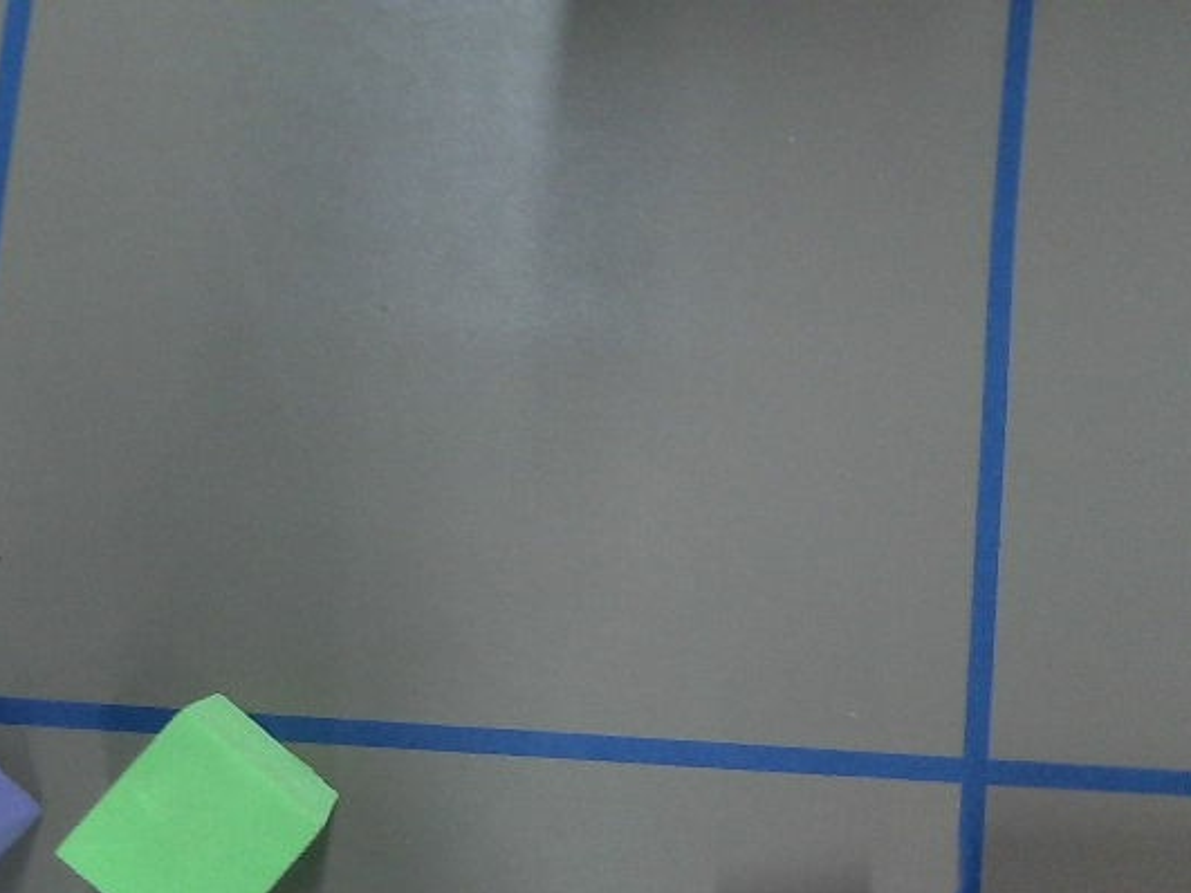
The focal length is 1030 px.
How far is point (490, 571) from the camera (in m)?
0.397
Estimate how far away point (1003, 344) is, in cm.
40.8
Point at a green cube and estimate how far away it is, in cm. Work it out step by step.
Position in the image: (209, 817)
Endpoints: (131, 766), (270, 887)
Span in the image = √((270 - 131)² + (887 - 766)²) = 184 px
Real span ≈ 5.9 cm
Distance = focal length · real span / span in the image = 1030 · 5.9 / 184 = 33.0 cm
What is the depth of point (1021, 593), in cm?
40.2
